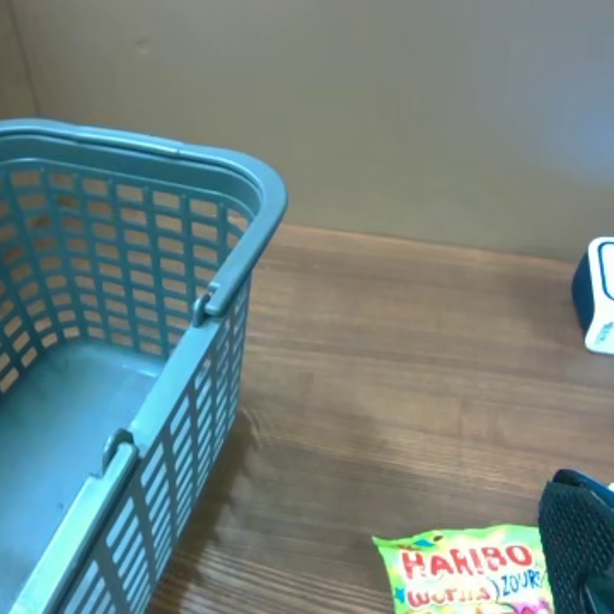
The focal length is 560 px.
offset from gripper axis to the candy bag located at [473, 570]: 168 mm right; 305 mm down
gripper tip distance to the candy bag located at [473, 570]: 417 mm
